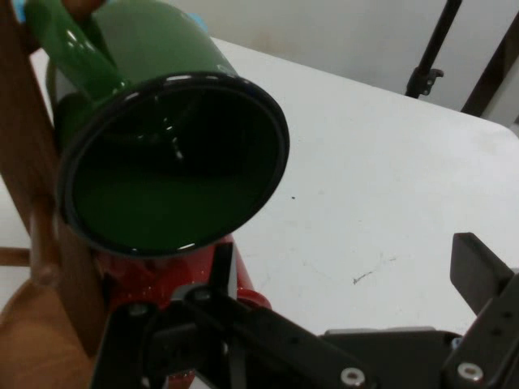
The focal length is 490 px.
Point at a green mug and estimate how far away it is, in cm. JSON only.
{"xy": [173, 143], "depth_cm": 24.6}
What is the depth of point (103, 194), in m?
0.211
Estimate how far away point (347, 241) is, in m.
0.448
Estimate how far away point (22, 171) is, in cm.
18.7
